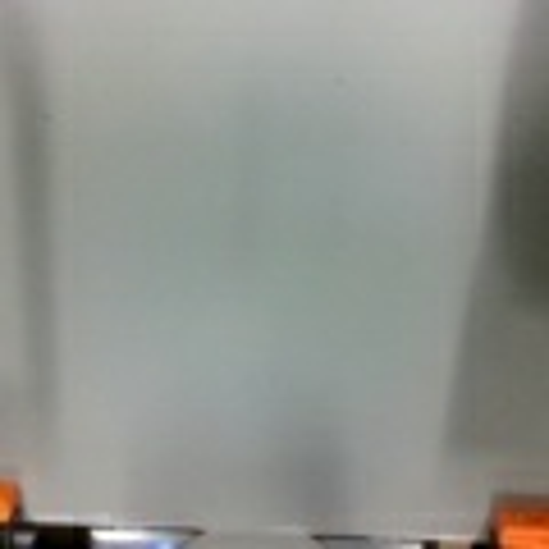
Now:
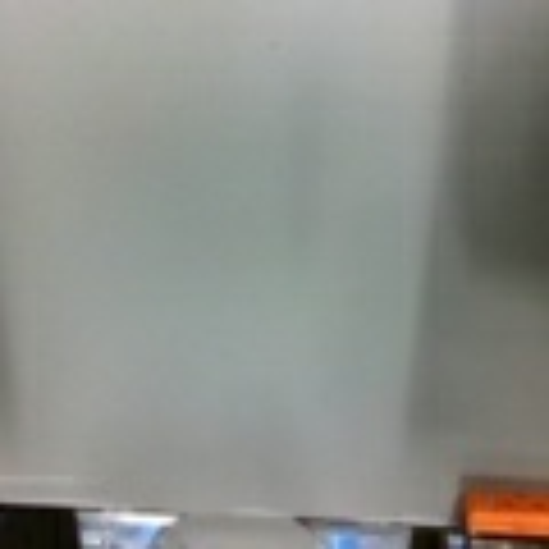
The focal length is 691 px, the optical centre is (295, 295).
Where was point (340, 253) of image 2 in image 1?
[389, 279]
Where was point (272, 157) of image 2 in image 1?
[329, 186]
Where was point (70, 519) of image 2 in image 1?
[84, 537]
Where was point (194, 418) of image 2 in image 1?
[236, 437]
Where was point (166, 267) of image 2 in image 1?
[219, 290]
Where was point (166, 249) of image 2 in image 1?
[220, 272]
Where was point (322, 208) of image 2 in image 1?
[374, 235]
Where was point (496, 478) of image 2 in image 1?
[526, 495]
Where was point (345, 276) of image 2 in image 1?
[392, 301]
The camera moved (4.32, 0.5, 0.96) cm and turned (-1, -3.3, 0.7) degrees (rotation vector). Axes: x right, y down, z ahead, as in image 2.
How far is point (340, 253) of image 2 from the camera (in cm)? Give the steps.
Match in image 1: (389, 279)
Lens distortion: small
Without the rotation = (389, 279) rotated by (1, 3.3, -0.7) degrees = (430, 265)
Shift in x = 430 - 340 = 90 px
Pixels from centre = 430 - 295 = 135 px
Depth = (focal length * move right - pixels from centre * move ahead) / shift = (691 * 4.32 - 135 * 0.96) / 90 = (2985.12 - 129.6) / 90 = 2855.52 / 90 = 31.7 cm
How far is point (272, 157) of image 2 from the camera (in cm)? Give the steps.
Match in image 1: (329, 186)
Lens distortion: small
Without the rotation = (329, 186) rotated by (1, 3.3, -0.7) degrees = (368, 172)
Shift in x = 368 - 272 = 96 px
Pixels from centre = 368 - 295 = 73 px
Depth = (focal length * move right - pixels from centre * move ahead) / shift = (691 * 4.32 - 73 * 0.96) / 96 = (2985.12 - 70.08) / 96 = 2915.04 / 96 = 30.4 cm
